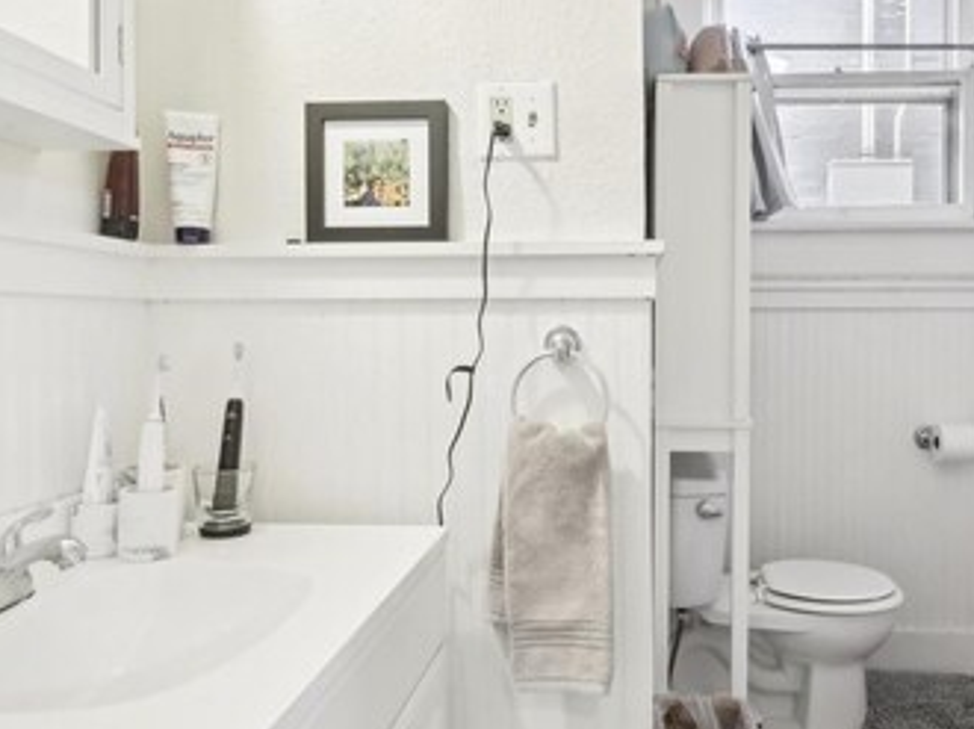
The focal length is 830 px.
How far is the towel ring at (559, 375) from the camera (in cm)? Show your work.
Edge pixels: (561, 323), (561, 425)
Physical size parallel to the image plane ≈ 15.1 cm
Size in the image = 425 − 323 = 102 px
Depth = focal length × physical size ÷ size in the image = 830 × 15.1 ÷ 102 = 122.9 cm
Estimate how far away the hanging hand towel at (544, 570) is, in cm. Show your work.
Edge pixels: (551, 421), (551, 684)
Physical size parallel to the image plane ≈ 37.4 cm
Size in the image = 684 − 421 = 263 px
Depth = focal length × physical size ÷ size in the image = 830 × 37.4 ÷ 263 = 118.0 cm
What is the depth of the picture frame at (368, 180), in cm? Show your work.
Edge pixels: (304, 171), (450, 171)
Physical size parallel to the image plane ≈ 21.9 cm
Size in the image = 450 − 304 = 146 px
Depth = focal length × physical size ÷ size in the image = 830 × 21.9 ÷ 146 = 124.5 cm
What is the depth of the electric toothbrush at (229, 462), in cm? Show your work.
Edge pixels: (234, 344), (234, 538)
Physical size parallel to the image plane ≈ 27.0 cm
Size in the image = 538 − 344 = 194 px
Depth = focal length × physical size ÷ size in the image = 830 × 27.0 ÷ 194 = 115.5 cm
